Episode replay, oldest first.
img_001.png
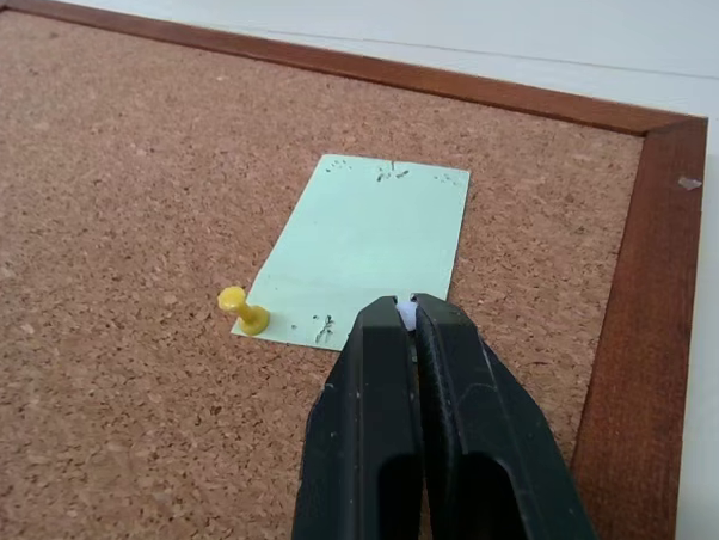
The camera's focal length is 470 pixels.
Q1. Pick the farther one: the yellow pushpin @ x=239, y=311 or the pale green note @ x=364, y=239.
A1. the pale green note

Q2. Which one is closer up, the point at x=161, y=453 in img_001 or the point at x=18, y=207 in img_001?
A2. the point at x=161, y=453 in img_001

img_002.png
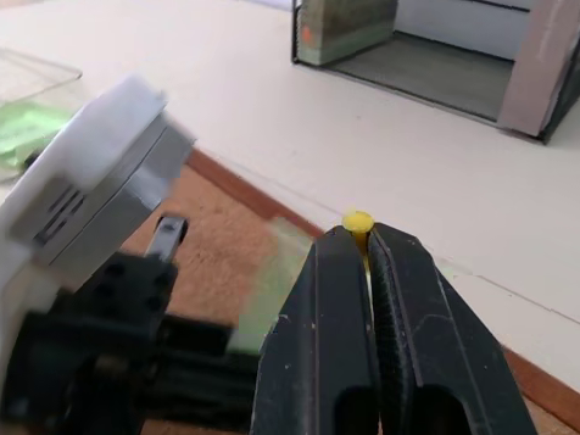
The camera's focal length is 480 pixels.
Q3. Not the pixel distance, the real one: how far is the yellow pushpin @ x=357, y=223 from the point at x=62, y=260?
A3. 7.4cm

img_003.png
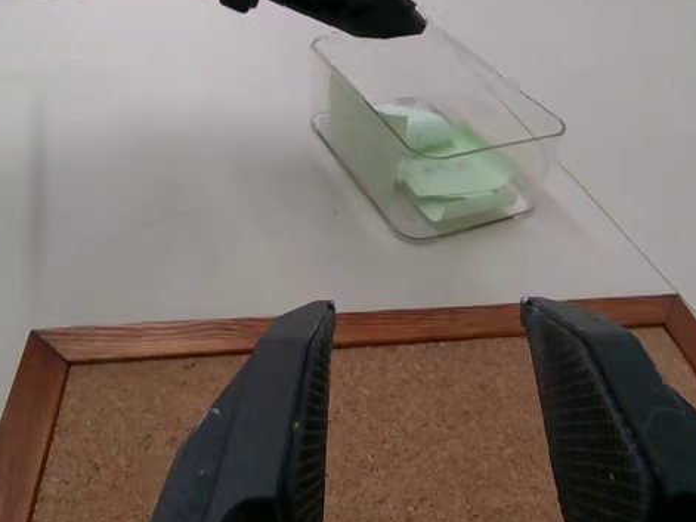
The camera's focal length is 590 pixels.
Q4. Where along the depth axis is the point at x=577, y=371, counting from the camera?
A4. 7.3cm

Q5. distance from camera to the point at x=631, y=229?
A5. 33.4cm

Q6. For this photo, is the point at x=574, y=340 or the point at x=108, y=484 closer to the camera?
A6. the point at x=574, y=340

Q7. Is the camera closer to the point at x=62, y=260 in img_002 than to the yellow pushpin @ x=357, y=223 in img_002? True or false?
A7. false

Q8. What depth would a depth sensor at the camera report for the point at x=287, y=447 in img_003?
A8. 6.2cm

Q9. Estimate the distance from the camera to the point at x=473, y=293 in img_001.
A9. 11.9cm

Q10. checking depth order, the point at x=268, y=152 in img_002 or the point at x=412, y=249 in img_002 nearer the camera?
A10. the point at x=412, y=249 in img_002

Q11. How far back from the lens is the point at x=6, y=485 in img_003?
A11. 18.8cm

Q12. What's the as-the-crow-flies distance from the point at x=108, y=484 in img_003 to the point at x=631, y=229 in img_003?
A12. 29.8cm

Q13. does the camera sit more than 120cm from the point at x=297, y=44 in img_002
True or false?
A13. false

